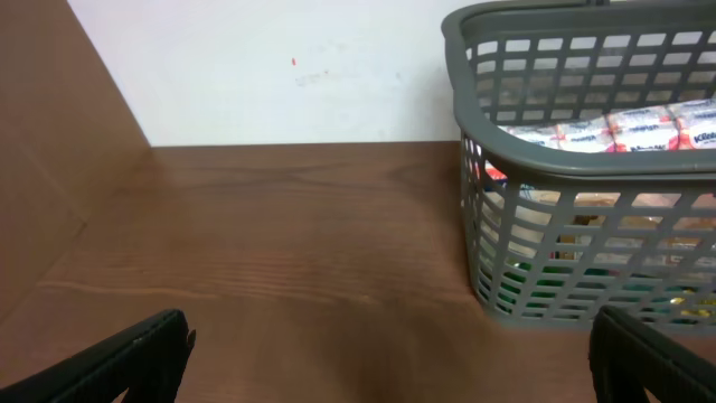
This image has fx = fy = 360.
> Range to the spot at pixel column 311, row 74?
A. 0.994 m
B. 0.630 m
B
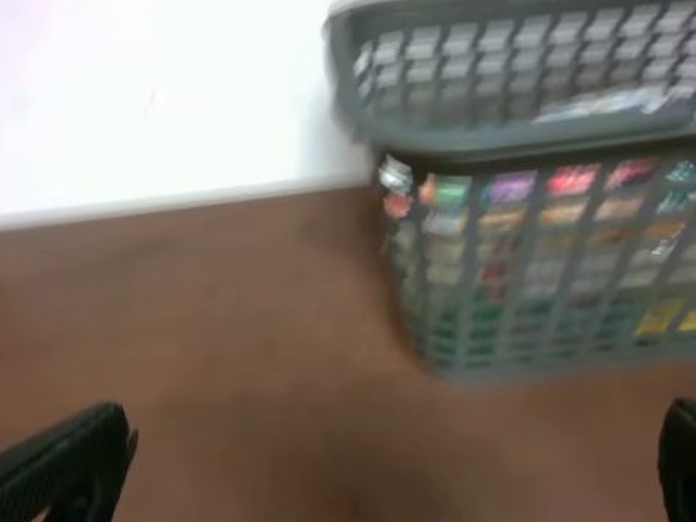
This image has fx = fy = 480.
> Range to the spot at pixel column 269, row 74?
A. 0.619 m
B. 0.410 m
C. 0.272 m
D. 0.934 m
A
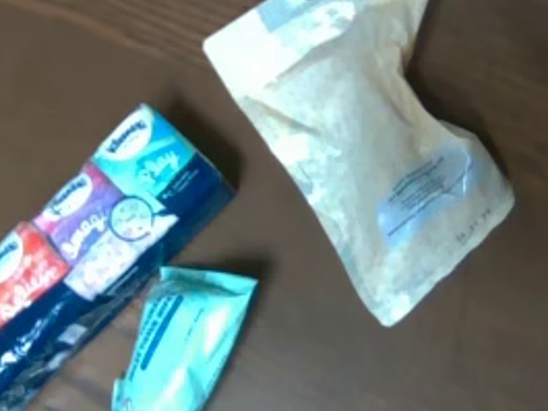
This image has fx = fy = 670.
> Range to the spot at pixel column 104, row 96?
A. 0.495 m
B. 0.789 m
A
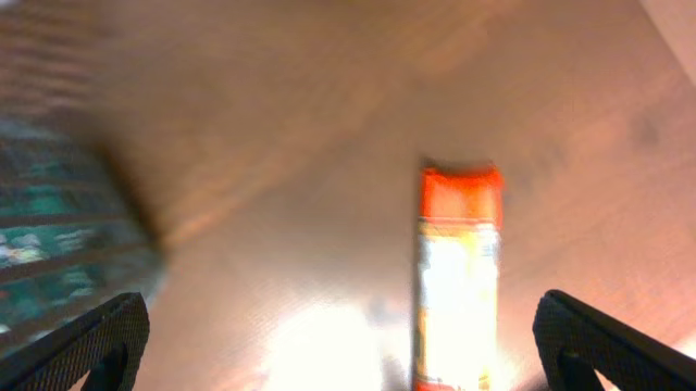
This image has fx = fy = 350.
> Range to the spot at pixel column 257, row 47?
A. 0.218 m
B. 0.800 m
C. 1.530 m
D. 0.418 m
D
